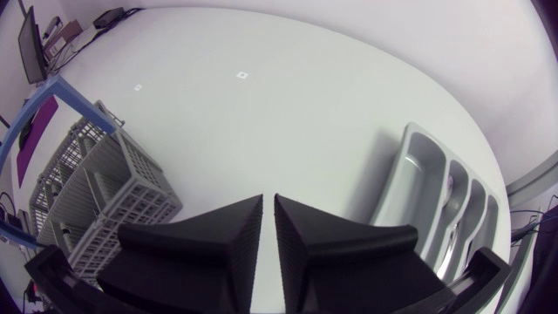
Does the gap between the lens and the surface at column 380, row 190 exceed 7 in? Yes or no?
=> Yes
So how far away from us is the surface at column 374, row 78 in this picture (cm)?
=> 34.9
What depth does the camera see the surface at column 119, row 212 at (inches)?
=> 5.2
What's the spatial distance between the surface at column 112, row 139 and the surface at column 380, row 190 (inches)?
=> 13.5
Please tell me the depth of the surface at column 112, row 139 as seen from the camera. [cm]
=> 16.2
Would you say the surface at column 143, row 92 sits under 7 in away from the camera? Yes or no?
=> No
